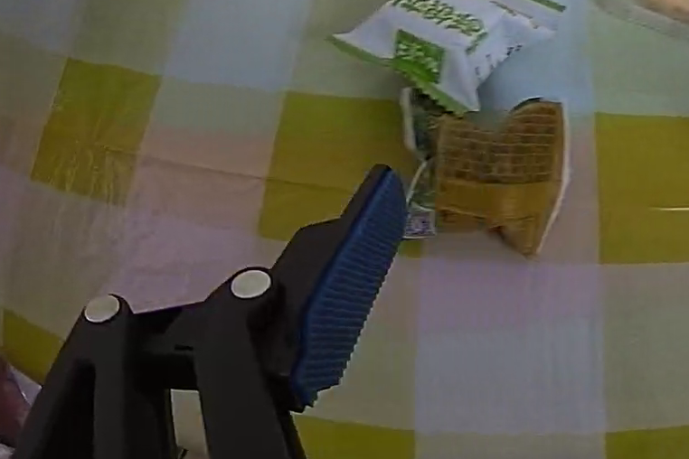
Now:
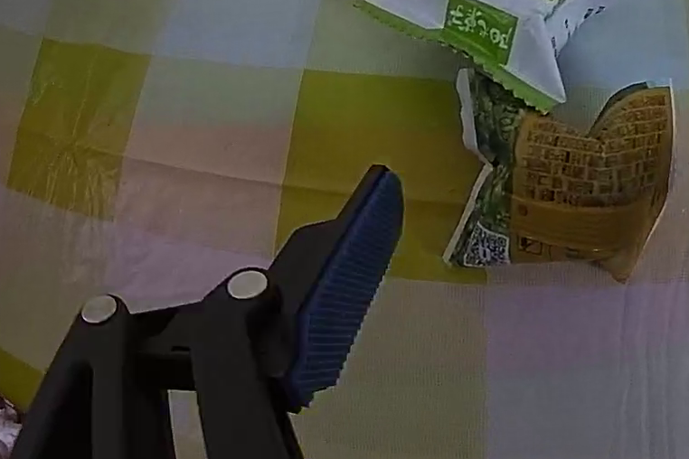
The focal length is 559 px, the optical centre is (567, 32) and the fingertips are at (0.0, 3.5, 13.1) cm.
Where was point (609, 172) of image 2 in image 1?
[504, 158]
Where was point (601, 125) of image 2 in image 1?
[499, 124]
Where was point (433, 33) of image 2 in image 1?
[386, 62]
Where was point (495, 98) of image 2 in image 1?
[427, 107]
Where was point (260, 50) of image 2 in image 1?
[251, 75]
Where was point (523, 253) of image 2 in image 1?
[444, 223]
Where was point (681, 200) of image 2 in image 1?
[578, 196]
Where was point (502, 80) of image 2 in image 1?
[430, 93]
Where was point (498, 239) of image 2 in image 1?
[426, 213]
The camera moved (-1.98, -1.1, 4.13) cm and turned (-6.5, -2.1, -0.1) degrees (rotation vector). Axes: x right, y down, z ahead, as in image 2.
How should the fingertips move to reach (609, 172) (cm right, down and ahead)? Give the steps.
In image 1: (504, 158)
Lens distortion: small
Without the rotation = (504, 158) rotated by (6.5, 2.1, 0.1) degrees = (526, 92)
Disparity in x = 526 − 609 = -83 px
Pixels from centre = 526 − 567 = -41 px
Depth = (focal length × move right − pixels from centre × move ahead) ÷ disparity = (559 × (-1.98) − (-41) × 4.13) ÷ (-83) = (-1106.82 − (-169.33)) ÷ (-83) = -937.49 ÷ (-83) = 11.3 cm
Right of the camera = (x − centre x) × depth ÷ focal length = (609 − 567) × 11.3 ÷ 559 = 0.8 cm
Down from the camera = (y − centre y) × depth ÷ focal length = (172 − 32) × 11.3 ÷ 559 = 2.8 cm
Offset = (right, down, depth) − fingertips = (0.8, 2.8, 11.3) − (0.0, 3.5, 13.1) = (0.8, -0.7, -1.8) cm
Between the fingers? maybe
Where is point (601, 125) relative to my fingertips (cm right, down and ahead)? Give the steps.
In image 1: (499, 124)
Lens distortion: small
Without the rotation = (499, 124) rotated by (6.5, 2.1, 0.1) degrees = (520, 59)
Disparity in x = 520 − 601 = -81 px
Pixels from centre = 520 − 567 = -47 px
Depth = (focal length × move right − pixels from centre × move ahead) ÷ disparity = (559 × (-1.98) − (-47) × 4.13) ÷ (-81) = (-1106.82 − (-194.11)) ÷ (-81) = -912.71 ÷ (-81) = 11.3 cm
Right of the camera = (x − centre x) × depth ÷ focal length = (601 − 567) × 11.3 ÷ 559 = 0.7 cm
Down from the camera = (y − centre y) × depth ÷ focal length = (125 − 32) × 11.3 ÷ 559 = 1.9 cm
Offset = (right, down, depth) − fingertips = (0.7, 1.9, 11.3) − (0.0, 3.5, 13.1) = (0.7, -1.6, -1.8) cm
Between the fingers? no
